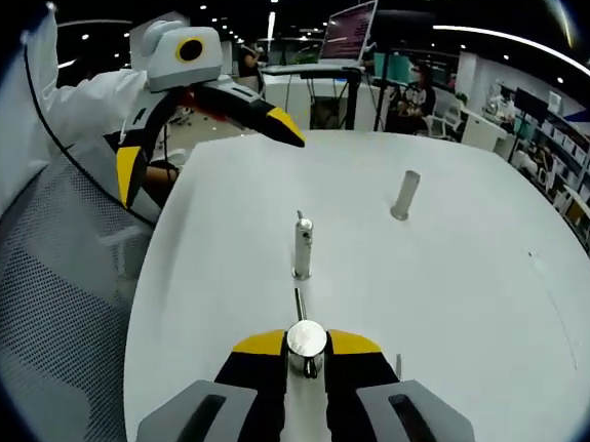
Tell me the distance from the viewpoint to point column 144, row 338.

14.2 cm

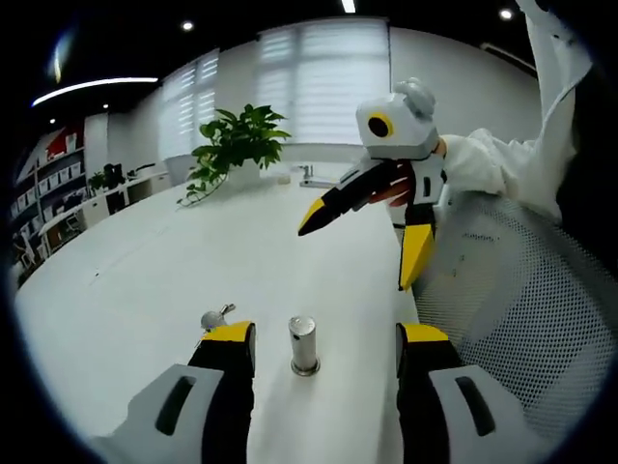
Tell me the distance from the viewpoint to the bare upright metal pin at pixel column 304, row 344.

13.5 cm

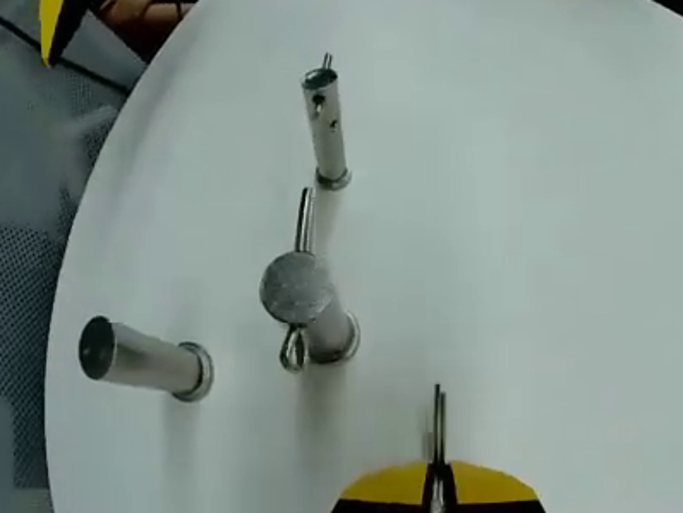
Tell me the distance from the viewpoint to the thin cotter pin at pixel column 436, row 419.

13.0 cm

